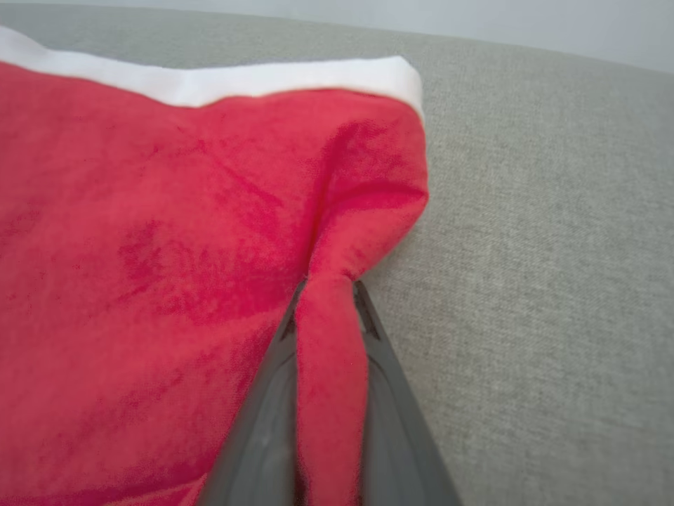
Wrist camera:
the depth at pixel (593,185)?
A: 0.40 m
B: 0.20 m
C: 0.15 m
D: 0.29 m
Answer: C
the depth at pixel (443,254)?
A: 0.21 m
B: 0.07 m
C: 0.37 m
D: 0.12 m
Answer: D
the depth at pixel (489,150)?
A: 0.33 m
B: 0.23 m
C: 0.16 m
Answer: C
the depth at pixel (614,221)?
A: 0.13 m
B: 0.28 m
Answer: A
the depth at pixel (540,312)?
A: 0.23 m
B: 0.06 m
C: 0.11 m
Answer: C
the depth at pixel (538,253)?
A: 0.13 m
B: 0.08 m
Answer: A
